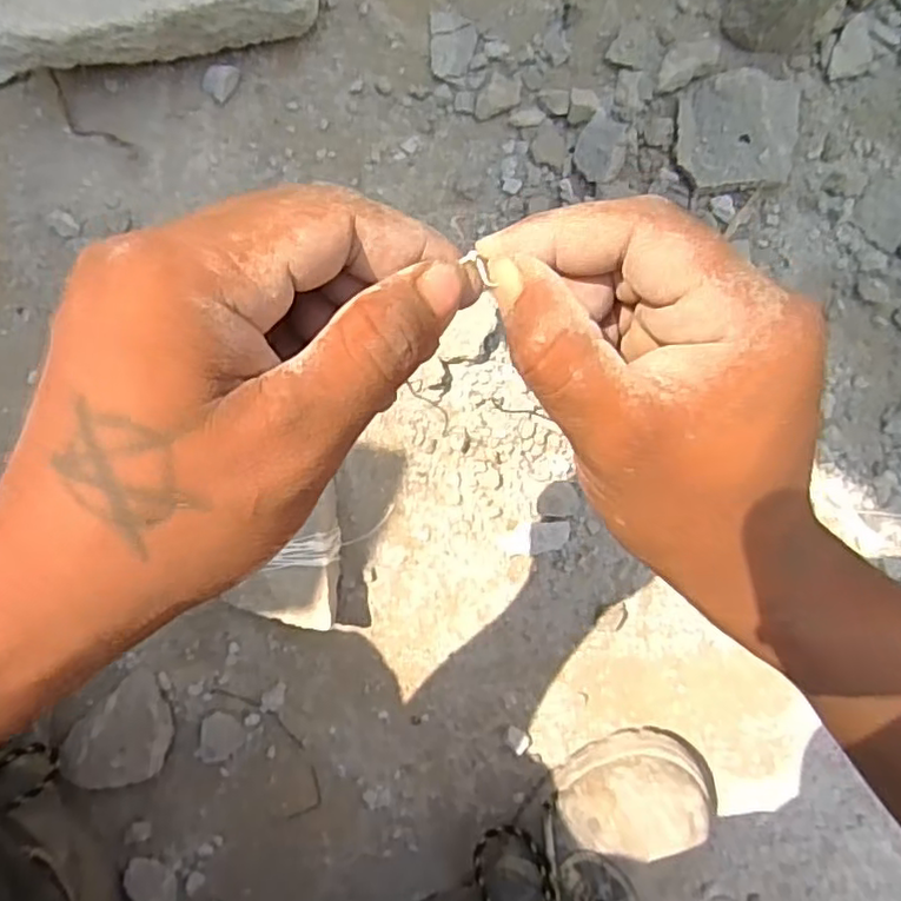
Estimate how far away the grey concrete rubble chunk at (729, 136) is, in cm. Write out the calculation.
Opposite edges: (675, 129), (799, 129)
Real size ≈ 8.8 cm
Size in pixels = 799 - 675 = 124 px
Focal length ≈ 720 px
Depth = focal length · real size / size in pixels = 720 · 8.8 / 124 = 51.1 cm
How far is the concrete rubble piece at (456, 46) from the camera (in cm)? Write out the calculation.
Opposite edges: (450, 11), (450, 81)
Real size ≈ 5.0 cm
Size in pixels = 81 - 11 = 70 px
Depth = focal length · real size / size in pixels = 720 · 5.0 / 70 = 51.4 cm
